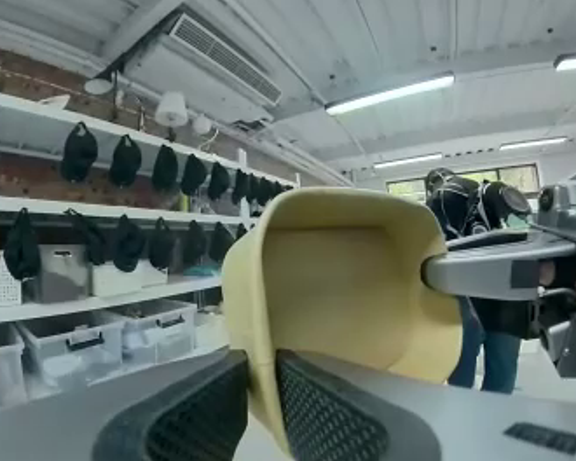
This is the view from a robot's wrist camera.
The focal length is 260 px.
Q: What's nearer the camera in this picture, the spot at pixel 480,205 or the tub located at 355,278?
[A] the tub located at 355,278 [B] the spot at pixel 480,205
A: A
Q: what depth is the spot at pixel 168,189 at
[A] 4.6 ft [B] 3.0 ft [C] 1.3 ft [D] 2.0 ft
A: A
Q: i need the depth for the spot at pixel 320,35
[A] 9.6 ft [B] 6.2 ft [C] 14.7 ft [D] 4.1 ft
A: B
